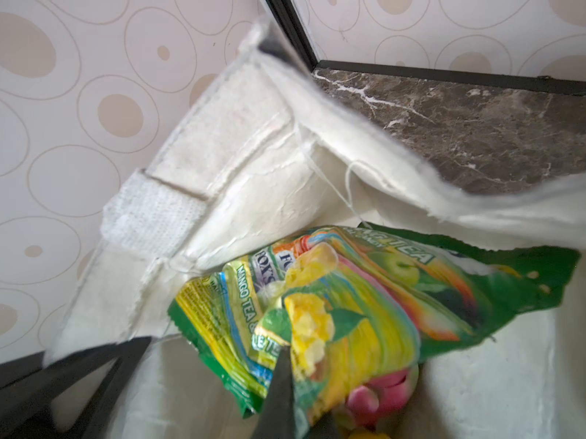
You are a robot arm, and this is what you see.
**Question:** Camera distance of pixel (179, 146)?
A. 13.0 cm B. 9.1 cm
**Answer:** B

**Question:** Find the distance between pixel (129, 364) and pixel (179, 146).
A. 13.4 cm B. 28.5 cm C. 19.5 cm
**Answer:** A

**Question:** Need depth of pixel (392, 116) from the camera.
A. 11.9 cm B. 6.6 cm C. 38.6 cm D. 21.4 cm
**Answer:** C

